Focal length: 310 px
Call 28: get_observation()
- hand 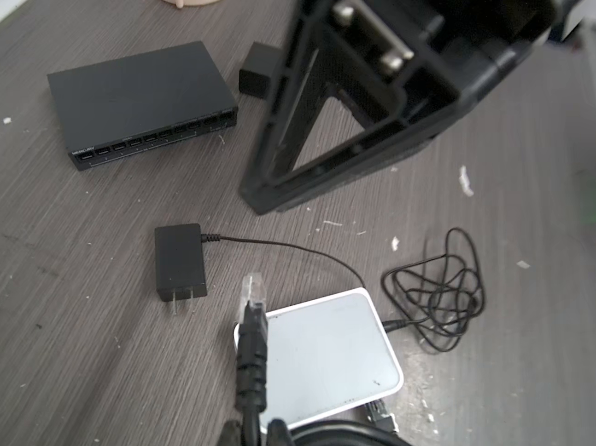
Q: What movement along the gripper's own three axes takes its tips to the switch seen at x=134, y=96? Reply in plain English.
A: 4.3 in to the left, 3.5 in up and 10.7 in forward, gripper frame.
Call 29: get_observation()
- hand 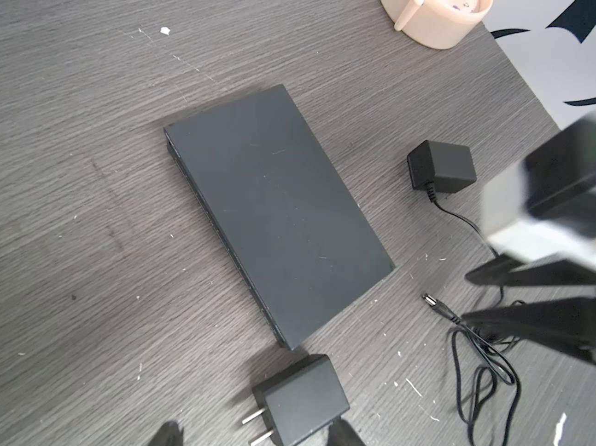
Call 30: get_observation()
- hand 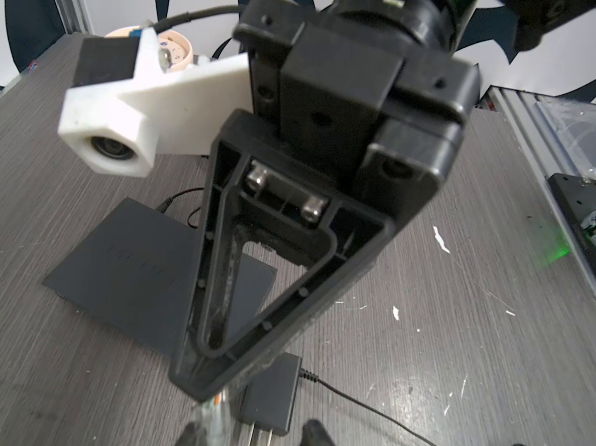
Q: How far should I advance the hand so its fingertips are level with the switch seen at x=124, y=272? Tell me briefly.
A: 6.4 in from the fingertips.
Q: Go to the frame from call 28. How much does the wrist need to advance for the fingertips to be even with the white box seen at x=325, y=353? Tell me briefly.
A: About 3.9 in, forward only.
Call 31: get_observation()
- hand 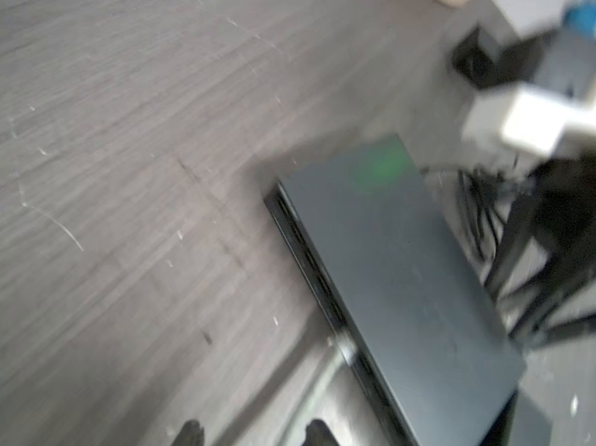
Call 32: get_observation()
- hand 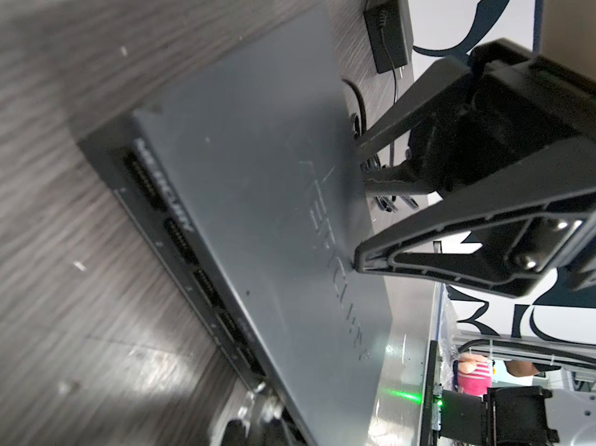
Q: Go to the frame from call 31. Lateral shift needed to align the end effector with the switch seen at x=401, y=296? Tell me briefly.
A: It's 3.2 in to the right.
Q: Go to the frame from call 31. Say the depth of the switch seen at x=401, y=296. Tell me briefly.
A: Close to 6.5 in.
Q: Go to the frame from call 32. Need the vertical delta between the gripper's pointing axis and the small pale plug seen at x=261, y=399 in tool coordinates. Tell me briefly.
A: Around 0.4 in up, I think.
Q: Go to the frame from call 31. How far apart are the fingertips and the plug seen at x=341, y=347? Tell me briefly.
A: 3.3 in, roughly.
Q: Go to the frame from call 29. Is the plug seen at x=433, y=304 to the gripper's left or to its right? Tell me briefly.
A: I'd say right.
